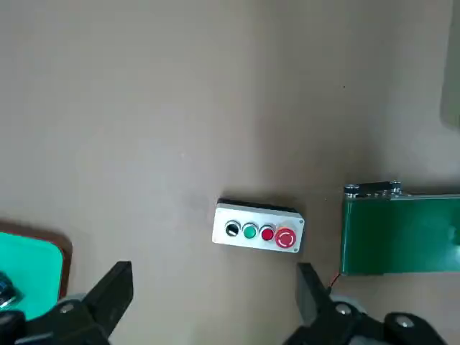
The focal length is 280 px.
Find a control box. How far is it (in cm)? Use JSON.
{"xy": [259, 228], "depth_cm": 52.7}
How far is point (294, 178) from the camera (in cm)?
58.1
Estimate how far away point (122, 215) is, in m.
0.594
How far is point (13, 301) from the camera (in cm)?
61.8
